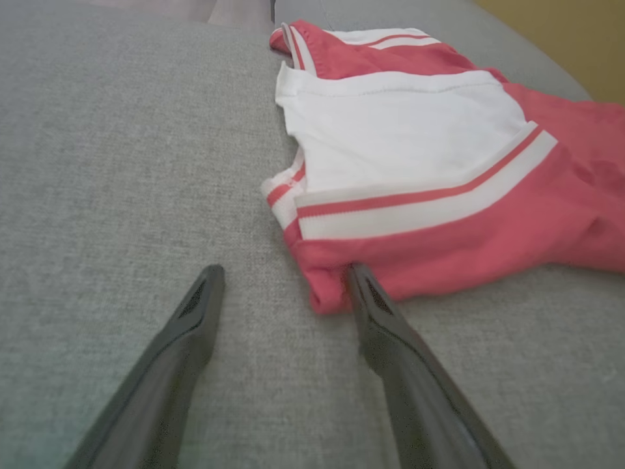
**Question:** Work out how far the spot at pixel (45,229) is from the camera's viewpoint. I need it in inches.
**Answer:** 3.4

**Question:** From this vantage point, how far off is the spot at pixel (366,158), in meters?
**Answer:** 0.143

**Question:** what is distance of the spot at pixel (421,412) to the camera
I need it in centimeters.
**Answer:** 6.2

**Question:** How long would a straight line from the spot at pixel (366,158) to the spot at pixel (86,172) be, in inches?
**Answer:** 4.3

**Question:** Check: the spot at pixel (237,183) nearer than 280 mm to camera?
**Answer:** yes

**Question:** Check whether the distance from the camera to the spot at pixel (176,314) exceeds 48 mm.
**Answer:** yes

